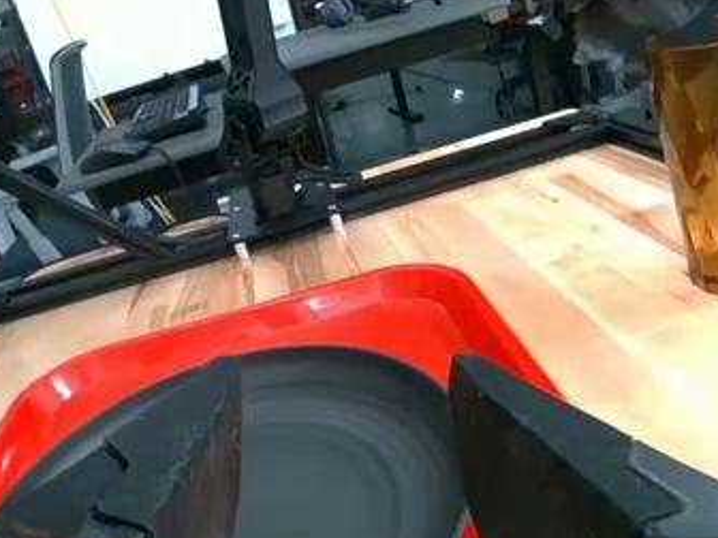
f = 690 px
Of the point at (360,479) and the point at (607,353), the camera is farther from the point at (607,353).
Compared with the point at (283,475), the point at (99,370) is farther from the lens by 164 millimetres.
From the camera's viewpoint, the farther of the point at (620,338) and the point at (28,349) is the point at (28,349).
From the viewpoint of this photo, the point at (389,214) is 767 millimetres away.
distance from the point at (283,475) to the point at (389,214) is roughly 426 millimetres
The point at (360,479) and the point at (99,370) sit about 283 millimetres from each other.
